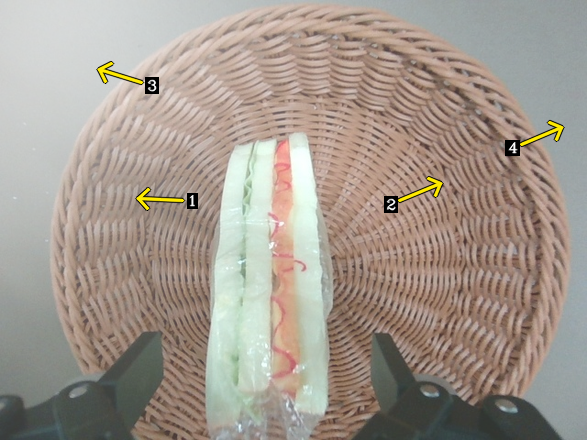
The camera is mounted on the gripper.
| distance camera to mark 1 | 22.9 cm |
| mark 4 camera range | 23.8 cm |
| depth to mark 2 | 23.2 cm |
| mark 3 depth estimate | 23.6 cm |
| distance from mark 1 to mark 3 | 9.2 cm |
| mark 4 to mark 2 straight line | 9.3 cm |
